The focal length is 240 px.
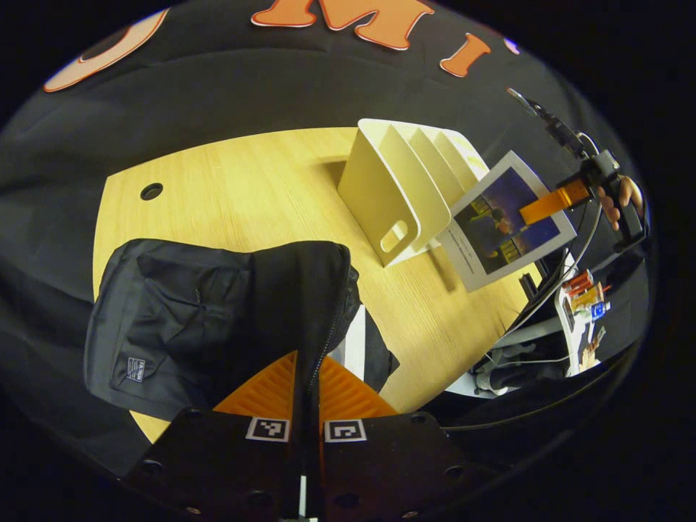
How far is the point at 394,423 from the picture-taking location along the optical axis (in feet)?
0.212

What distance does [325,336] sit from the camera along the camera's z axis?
125 mm

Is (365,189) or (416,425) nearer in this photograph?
(416,425)

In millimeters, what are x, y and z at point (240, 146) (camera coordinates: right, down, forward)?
(-271, -354, 503)

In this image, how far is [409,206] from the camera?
320 millimetres

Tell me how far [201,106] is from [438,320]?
2.455ft

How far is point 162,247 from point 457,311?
577 mm

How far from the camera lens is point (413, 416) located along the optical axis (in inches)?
2.65

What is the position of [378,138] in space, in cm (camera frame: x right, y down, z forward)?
(7.0, -27.0, 39.8)

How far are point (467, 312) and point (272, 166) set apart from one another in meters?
0.590

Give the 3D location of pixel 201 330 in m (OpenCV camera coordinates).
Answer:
(-0.190, 0.106, 0.249)

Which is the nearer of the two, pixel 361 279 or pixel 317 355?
pixel 317 355

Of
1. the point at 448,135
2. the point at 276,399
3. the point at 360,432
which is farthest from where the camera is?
the point at 448,135

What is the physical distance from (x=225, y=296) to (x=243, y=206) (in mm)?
228

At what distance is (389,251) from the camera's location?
1.343 ft

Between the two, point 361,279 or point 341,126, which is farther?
point 341,126

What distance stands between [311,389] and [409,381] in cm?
33.5

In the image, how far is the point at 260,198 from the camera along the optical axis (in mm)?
437

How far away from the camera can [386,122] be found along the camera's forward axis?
0.369 meters

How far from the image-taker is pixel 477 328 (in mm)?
452

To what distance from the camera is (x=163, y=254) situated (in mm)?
276

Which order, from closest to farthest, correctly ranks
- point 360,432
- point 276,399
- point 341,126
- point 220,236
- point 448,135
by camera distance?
point 360,432 → point 276,399 → point 220,236 → point 448,135 → point 341,126

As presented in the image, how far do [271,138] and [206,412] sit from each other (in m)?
0.690
